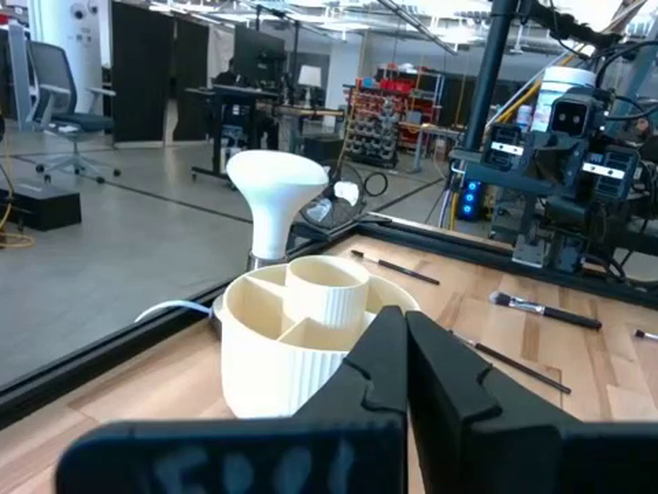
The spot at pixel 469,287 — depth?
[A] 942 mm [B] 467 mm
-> [B] 467 mm
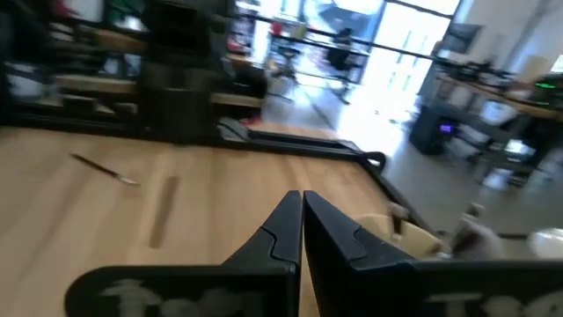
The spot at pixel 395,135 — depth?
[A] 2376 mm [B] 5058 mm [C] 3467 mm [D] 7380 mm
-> [C] 3467 mm
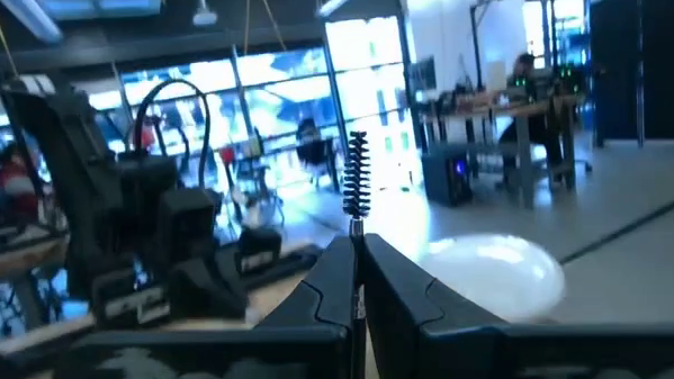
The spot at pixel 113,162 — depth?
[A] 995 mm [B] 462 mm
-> [B] 462 mm
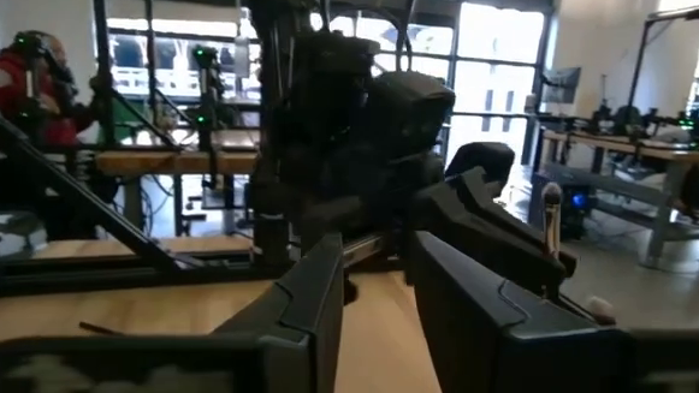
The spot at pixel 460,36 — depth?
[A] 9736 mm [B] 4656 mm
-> [B] 4656 mm
